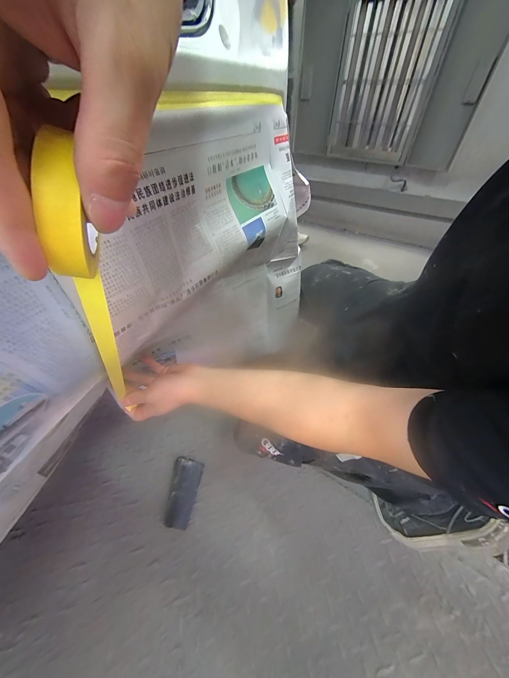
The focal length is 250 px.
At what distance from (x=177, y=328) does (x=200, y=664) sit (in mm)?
559

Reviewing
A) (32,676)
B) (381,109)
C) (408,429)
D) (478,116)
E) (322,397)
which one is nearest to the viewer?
(408,429)

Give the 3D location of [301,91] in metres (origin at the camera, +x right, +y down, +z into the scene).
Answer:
(0.237, -1.249, 1.263)

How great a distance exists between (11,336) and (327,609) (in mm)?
640

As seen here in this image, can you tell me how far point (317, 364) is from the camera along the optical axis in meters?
0.508

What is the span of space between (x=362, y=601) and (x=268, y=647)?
0.598 ft

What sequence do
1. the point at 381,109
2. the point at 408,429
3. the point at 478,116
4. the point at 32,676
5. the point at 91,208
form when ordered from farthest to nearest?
1. the point at 381,109
2. the point at 478,116
3. the point at 32,676
4. the point at 408,429
5. the point at 91,208

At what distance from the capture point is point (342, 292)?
1.972 ft

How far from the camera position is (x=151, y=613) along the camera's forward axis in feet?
1.476

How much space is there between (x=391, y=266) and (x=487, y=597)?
1.252 metres

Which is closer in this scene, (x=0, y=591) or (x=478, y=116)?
(x=0, y=591)

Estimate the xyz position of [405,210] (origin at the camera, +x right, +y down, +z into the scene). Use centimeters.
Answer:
(86.0, -73.1, 142.5)

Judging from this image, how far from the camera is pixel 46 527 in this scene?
542 millimetres

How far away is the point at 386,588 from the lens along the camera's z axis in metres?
0.478

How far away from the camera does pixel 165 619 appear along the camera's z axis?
1.456 feet

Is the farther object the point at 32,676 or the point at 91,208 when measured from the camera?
the point at 32,676

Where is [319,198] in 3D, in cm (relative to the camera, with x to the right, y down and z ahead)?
(40.7, -87.7, 156.4)

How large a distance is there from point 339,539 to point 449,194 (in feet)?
5.200

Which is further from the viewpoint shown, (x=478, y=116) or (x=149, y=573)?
(x=478, y=116)

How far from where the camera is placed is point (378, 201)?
146.1cm

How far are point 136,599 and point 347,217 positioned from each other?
1.872 meters

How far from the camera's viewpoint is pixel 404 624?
0.445m

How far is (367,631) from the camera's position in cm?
44.0
